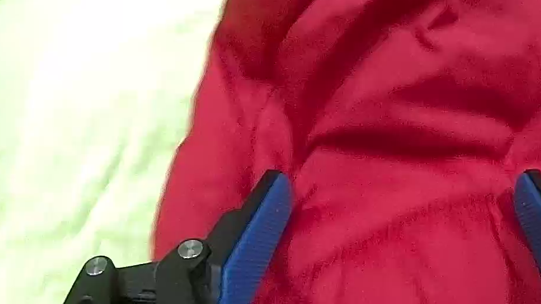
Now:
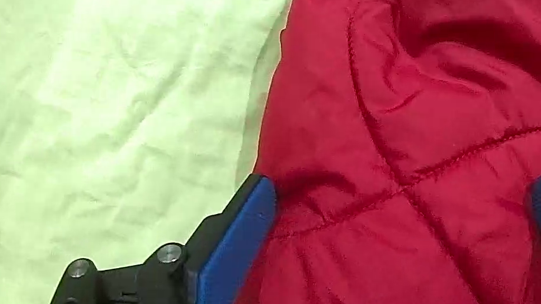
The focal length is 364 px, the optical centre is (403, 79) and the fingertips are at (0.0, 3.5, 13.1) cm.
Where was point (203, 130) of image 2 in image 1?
[148, 213]
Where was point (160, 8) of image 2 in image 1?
[101, 90]
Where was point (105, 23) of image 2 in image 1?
[58, 107]
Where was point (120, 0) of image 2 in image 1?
[68, 84]
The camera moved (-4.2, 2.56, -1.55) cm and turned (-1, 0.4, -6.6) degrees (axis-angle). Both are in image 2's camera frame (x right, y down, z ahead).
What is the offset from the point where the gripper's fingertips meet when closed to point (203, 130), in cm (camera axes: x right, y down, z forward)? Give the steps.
In image 1: (148, 213)
Lens distortion: too large to triangulate
Estimated depth ≈ 16.3 cm
Right of the camera ≈ -10.1 cm
Down from the camera ≈ 2.6 cm
From the fingertips = (right, down, depth) - fingertips = (-10.1, 2.6, 16.3) - (0.0, 3.5, 13.1) = (-10.1, -0.9, 3.2) cm
Would the fingertips close on that exact spot? no
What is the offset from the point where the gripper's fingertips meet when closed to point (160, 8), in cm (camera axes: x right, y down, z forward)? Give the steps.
In image 1: (101, 90)
Lens distortion: too large to triangulate
Estimated depth ≈ 18.3 cm
Right of the camera ≈ -14.8 cm
Down from the camera ≈ -4.3 cm
From the fingertips = (right, down, depth) - fingertips = (-14.8, -4.3, 18.3) - (0.0, 3.5, 13.1) = (-14.8, -7.8, 5.2) cm
Would the fingertips close on that exact spot? no
